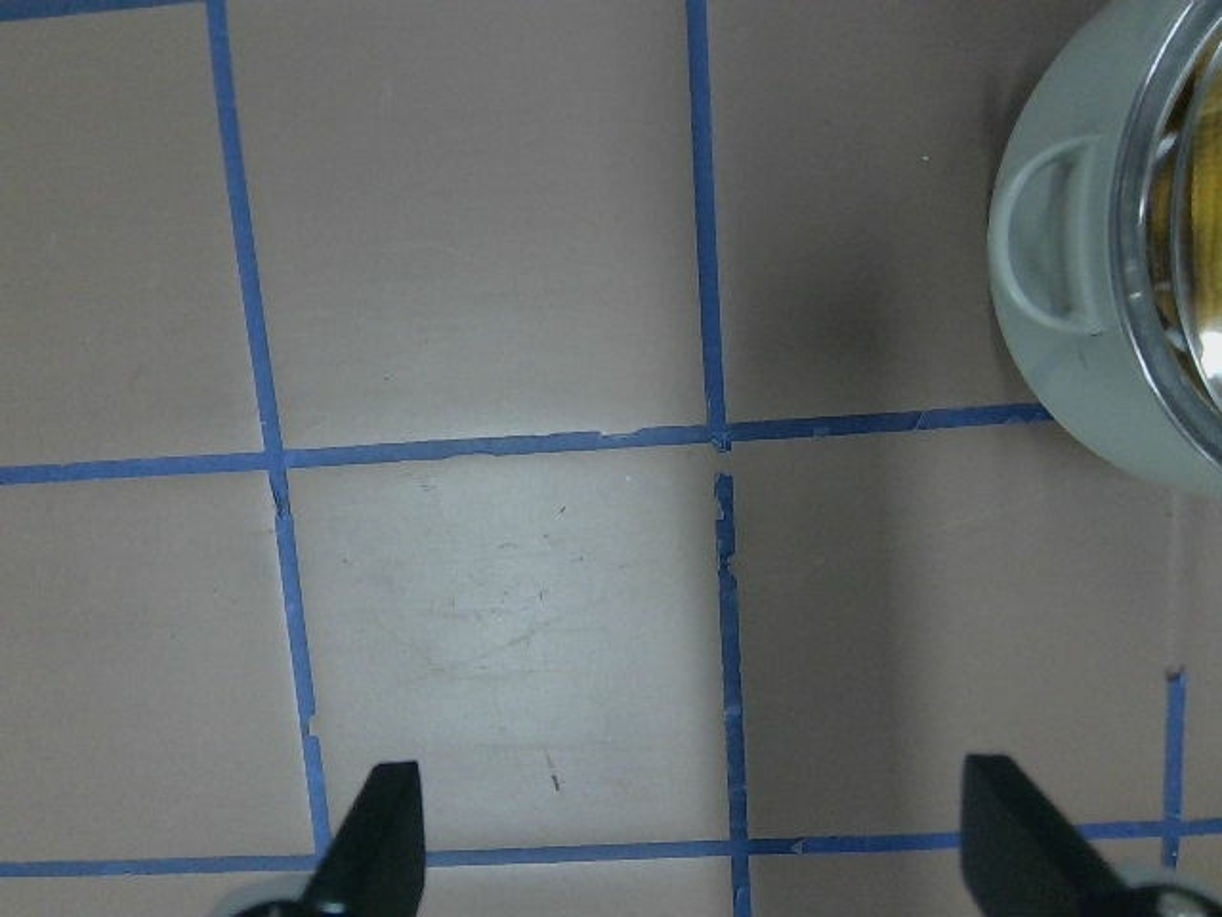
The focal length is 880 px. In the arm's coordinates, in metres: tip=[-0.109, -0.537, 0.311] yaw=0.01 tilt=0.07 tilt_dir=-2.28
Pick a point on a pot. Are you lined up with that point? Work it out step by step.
Pot: at (1054, 239)
Going straight down, the gripper lands at: (665, 477)
Gap right in the image ≈ 0.156 m
Gap up in the image ≈ 0.113 m
Image right, in the arm's axes = (cos(yaw), sin(yaw)) = (cos(0.01), sin(0.01)) = (1.000, 0.010)
Image up, in the arm's axes = (-sin(yaw), cos(yaw)) = (-0.010, 1.000)
Move = gap right · image right + gap up · image up = 0.156 · (1.000, 0.010) + 0.113 · (-0.010, 1.000) = (0.155, 0.115) m
New position = tip + move = (-0.109, -0.537) + (0.155, 0.115) = (0.046, -0.422) m
Length of the move = √(0.155² + 0.115²) = 0.193 m
Lined up (within 0.02 m)? 0.193 ≥ 0.02, so no
